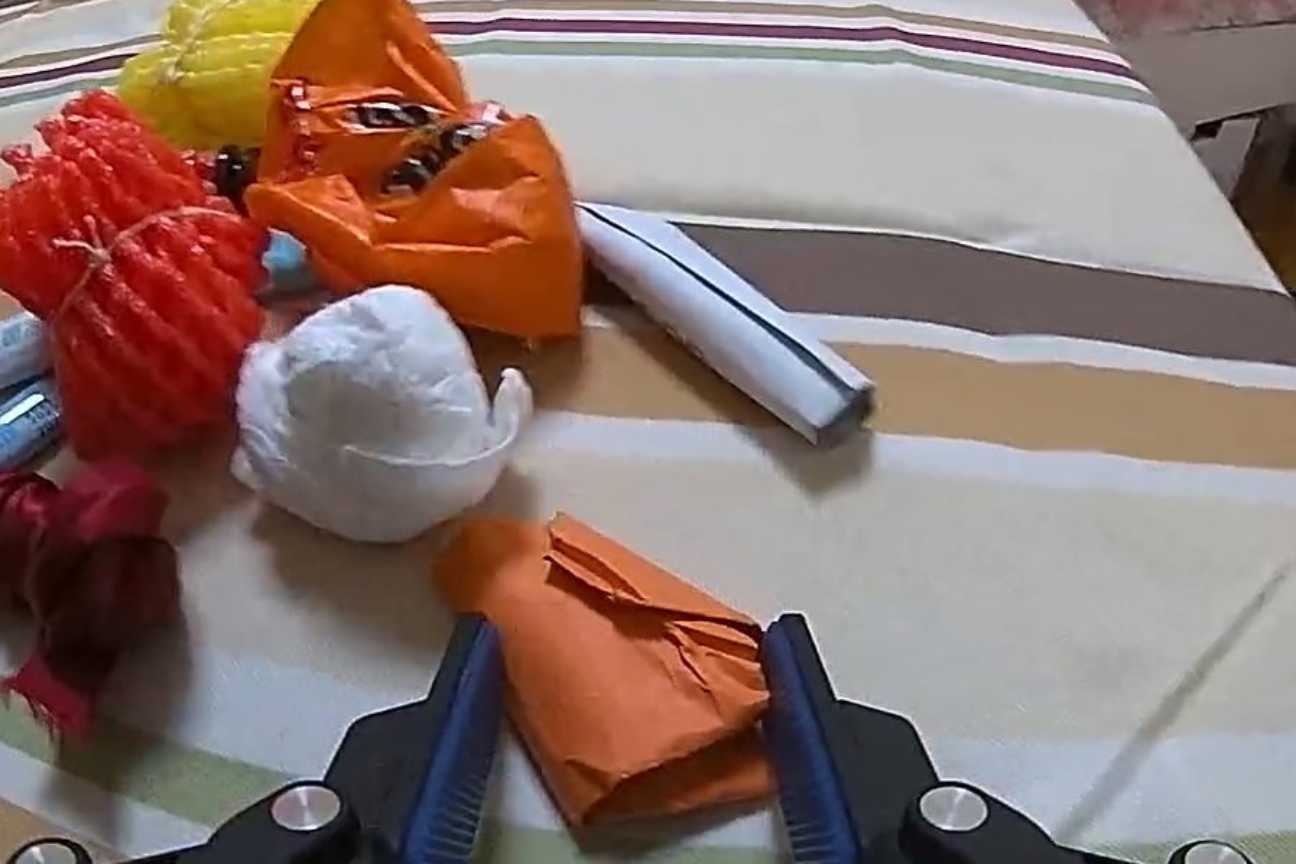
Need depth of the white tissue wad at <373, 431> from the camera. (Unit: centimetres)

12.1 cm

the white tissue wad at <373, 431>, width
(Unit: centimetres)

4.0 cm

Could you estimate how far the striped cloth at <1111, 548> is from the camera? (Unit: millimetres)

140 mm

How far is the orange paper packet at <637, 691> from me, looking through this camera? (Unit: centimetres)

11.6 cm

